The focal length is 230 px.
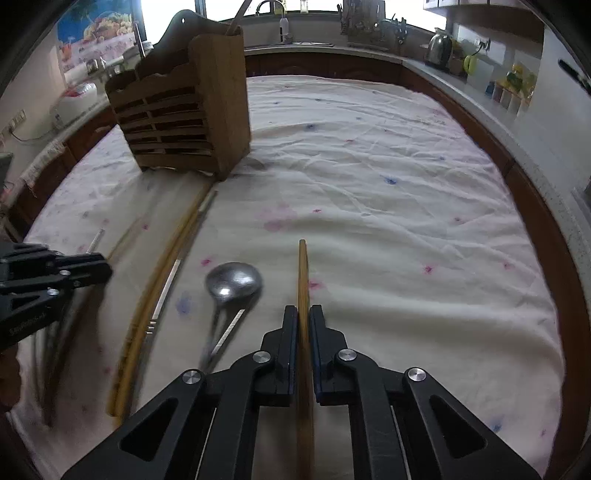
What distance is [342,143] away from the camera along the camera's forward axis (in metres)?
0.23

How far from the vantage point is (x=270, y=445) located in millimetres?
85

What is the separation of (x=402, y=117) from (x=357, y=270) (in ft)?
1.00

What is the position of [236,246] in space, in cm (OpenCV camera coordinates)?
(-4.4, -0.5, 15.6)

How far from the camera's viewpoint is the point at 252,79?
1.261ft

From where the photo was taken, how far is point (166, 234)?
0.538ft

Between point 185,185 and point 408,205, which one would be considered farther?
point 185,185

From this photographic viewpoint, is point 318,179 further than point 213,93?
Yes

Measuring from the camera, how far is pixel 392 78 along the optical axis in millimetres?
823

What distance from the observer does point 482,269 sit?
13.8cm

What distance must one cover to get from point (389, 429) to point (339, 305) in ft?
0.30

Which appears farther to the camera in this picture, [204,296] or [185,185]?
[185,185]

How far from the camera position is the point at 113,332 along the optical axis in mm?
115

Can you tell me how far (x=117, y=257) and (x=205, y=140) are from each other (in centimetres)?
12.8

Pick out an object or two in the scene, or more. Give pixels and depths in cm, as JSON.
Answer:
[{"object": "flowered white tablecloth", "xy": [406, 185], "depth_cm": 19.1}, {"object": "holder", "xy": [181, 122], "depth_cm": 15.6}, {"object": "metal spoon", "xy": [233, 283], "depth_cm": 13.5}]

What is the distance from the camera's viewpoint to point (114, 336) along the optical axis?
0.374 ft

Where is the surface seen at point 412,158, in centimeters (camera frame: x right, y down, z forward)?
(12.7, -10.6, 21.8)

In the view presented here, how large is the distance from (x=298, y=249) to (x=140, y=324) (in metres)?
0.12
